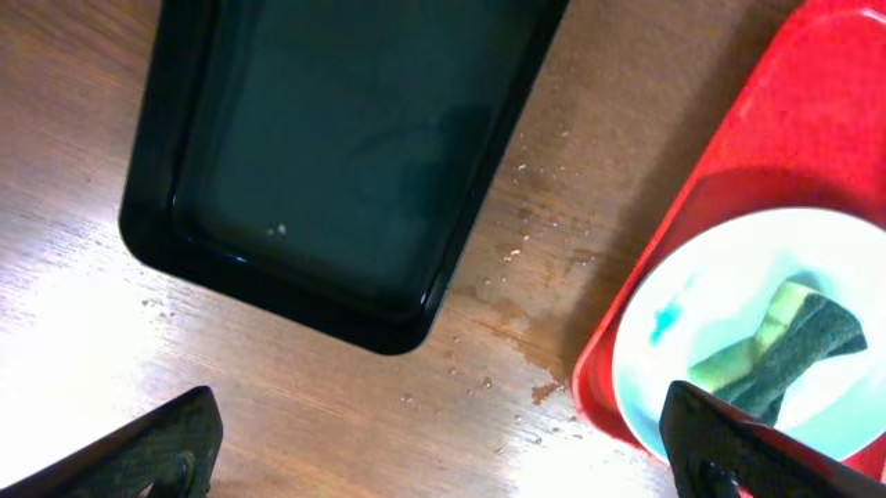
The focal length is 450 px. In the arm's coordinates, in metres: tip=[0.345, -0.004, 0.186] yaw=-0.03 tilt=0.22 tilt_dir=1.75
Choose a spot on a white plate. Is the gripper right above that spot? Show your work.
White plate: pixel (699, 302)
Spot straight below the gripper: (456, 232)
Error right in the image ≈ 0.157 m
Error up in the image ≈ -0.043 m
Image right, in the arm's axes = (cos(yaw), sin(yaw)) = (cos(-0.03), sin(-0.03)) = (1.000, -0.030)
Image up, in the arm's axes = (-sin(yaw), cos(yaw)) = (0.030, 1.000)
Move = error right * image right + error up * image up = 0.157 * (1.000, -0.030) + (-0.043) * (0.030, 1.000) = (0.156, -0.048) m
Target = tip + move = (0.345, -0.004) + (0.156, -0.048) = (0.501, -0.052) m
Length of the move = sqrt(0.156^2 + (-0.048)^2) = 0.163 m
Lined up (within 0.02 m)? 0.163 >= 0.02, so no
